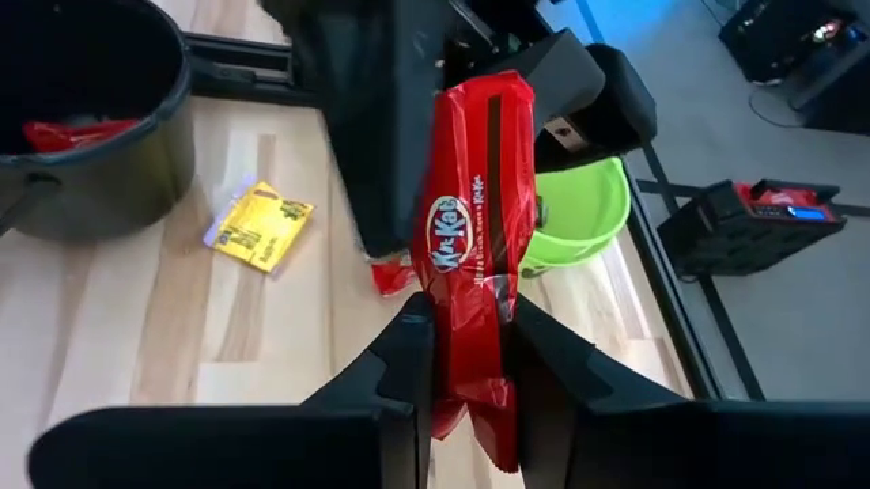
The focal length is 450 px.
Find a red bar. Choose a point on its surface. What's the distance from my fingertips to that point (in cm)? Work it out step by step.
Where the fingertips would meet: pixel (475, 318), depth: about 10.9 cm
Red bar: pixel (473, 258), depth: about 9.6 cm
Forward = object depth - fingertip depth = 9.6 - 10.9 = -1.3 cm
Right of the fingertips: about -0.2 cm
Down from the fingertips: about -1.5 cm
Distance = sqrt(forward^2 + right^2 + down^2) = sqrt((-1.3)^2 + (-0.2)^2 + (-1.5)^2) = 2.0 cm
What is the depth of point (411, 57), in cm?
9.1
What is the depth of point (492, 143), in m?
0.098
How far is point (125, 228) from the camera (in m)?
0.346
